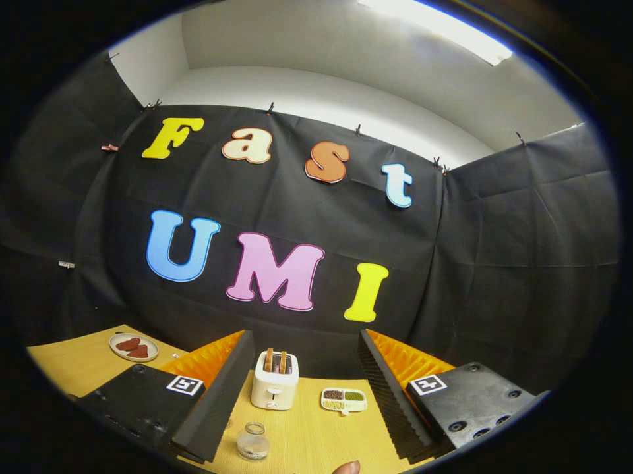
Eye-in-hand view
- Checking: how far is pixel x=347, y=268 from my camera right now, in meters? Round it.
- Maybe 0.85 m.
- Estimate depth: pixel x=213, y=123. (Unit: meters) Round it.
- 0.89 m from the camera.
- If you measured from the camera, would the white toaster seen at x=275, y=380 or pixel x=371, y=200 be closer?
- the white toaster seen at x=275, y=380
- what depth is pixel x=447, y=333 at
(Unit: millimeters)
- Looks like 741 mm.
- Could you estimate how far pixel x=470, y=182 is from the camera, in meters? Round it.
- I'd estimate 0.95 m.
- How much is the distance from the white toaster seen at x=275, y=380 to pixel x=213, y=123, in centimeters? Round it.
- They're about 127 cm apart.
